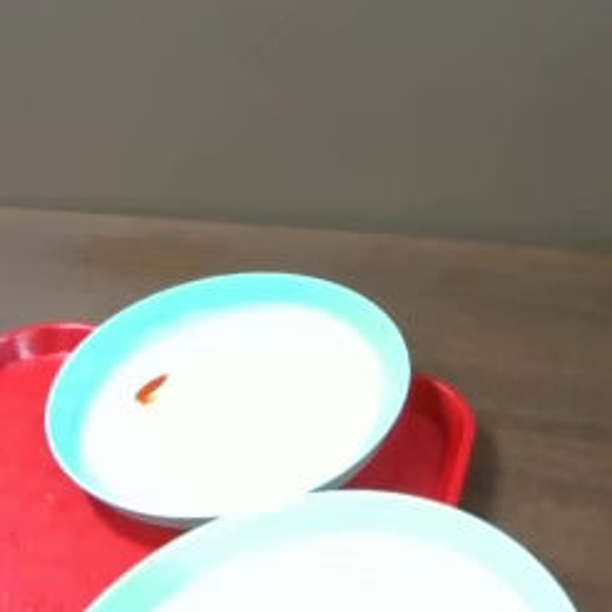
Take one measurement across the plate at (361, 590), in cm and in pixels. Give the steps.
Physical size ~ 16.1 cm
Edge pixels: (108, 590), (560, 590)
Size in pixels = 560 - 108 = 452 px
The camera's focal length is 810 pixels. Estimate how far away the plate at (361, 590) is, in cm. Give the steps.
Distance from the camera = focal length * physical size / size in pixels = 810 * 16.1 / 452 = 28.9 cm
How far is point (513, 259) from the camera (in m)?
0.60
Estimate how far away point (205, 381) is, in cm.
44.1
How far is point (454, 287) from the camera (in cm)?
56.1
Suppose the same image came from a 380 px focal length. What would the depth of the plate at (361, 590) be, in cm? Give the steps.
Distance from the camera = focal length * physical size / size in pixels = 380 * 16.1 / 452 = 13.5 cm
